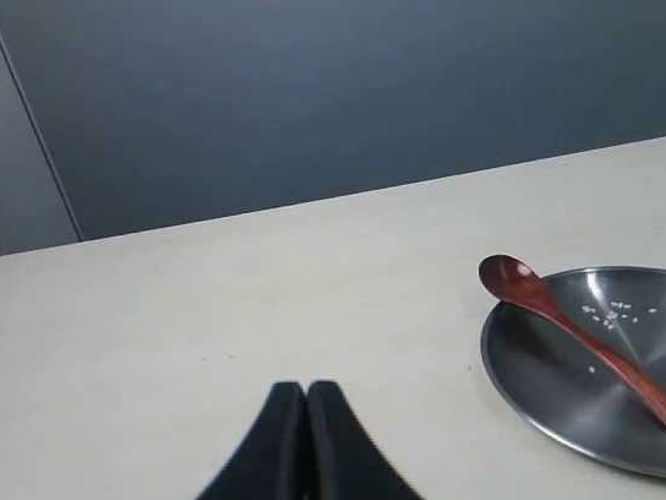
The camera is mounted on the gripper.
### depth of the plate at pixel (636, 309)
44.4cm.

### How far is the spoon from the end of the gripper fingers?
37.3cm.

### Relative to my fingertips, how far to the side is the plate?
24.5cm right.

